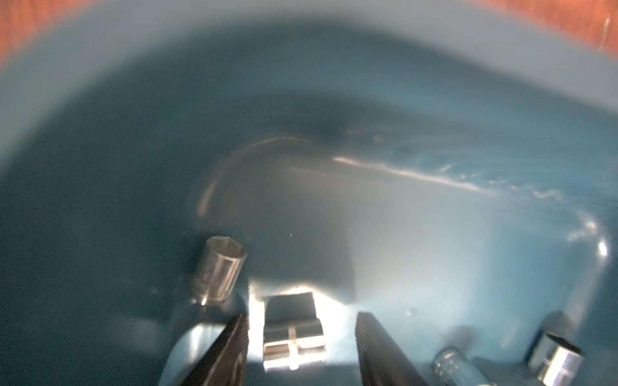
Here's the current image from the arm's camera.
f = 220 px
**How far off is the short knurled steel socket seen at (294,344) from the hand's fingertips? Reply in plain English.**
Straight-line range from the fingertips to the short knurled steel socket seen at (294,344): 0.5 inches.

